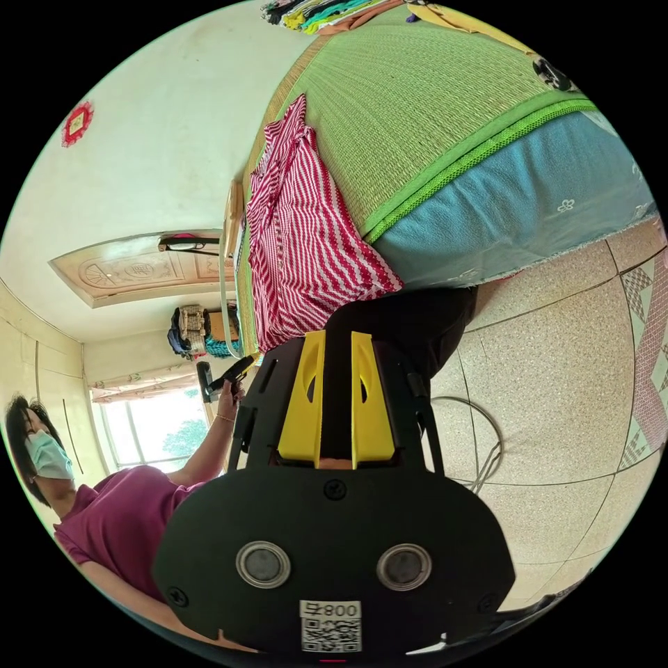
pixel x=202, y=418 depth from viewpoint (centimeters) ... 258.5
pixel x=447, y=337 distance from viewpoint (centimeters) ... 26.1
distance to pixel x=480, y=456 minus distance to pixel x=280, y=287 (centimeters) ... 15.6
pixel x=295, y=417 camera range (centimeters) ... 7.1
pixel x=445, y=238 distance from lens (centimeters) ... 15.6
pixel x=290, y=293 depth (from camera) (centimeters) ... 35.6
